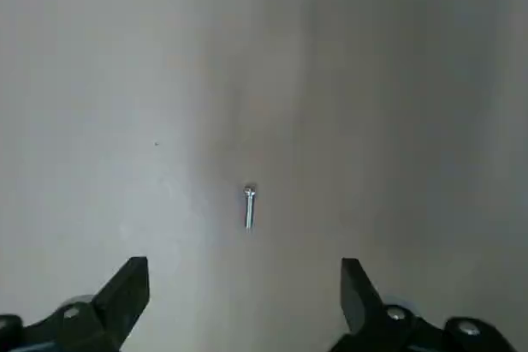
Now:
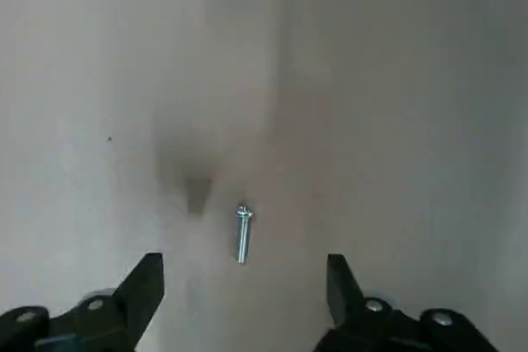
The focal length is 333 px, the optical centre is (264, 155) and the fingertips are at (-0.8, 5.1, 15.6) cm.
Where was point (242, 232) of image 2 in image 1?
[248, 208]
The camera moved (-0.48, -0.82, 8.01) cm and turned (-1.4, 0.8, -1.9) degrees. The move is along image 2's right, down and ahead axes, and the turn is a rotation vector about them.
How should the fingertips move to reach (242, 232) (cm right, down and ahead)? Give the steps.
In image 1: (248, 208)
Lens distortion: small
Corrected for the turn = (248, 208) rotated by (1.4, -0.8, 1.9) degrees = (242, 199)
Shift in y = 199 - 232 = -33 px
Pixels from centre = 199 - 155 = 44 px
Depth = (focal length * move down - pixels from centre * move ahead) / shift = (333 * (-0.82) - 44 * 8.01) / (-33) = (-273.06 - 352.44) / (-33) = -625.5 / (-33) = 19.0 cm
Right of the camera = (x - centre x) * depth / focal length = (242 - 264) * 19.0 / 333 = -1.3 cm
Down from the camera = (y - centre y) * depth / focal length = (232 - 155) * 19.0 / 333 = 4.4 cm
From the fingertips = (right, down, depth) - fingertips = (-1.3, 4.4, 19.0) - (-0.8, 5.1, 15.6) = (-0.5, -0.7, 3.4) cm
If I closed now, would that point be between the fingertips? no
